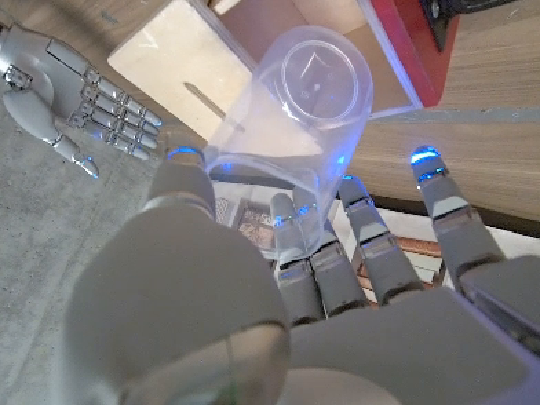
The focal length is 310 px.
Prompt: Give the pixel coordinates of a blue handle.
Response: Blue handle not visible

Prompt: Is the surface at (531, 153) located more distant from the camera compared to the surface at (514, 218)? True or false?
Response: False

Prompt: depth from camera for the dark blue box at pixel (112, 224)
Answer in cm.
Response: Not in view

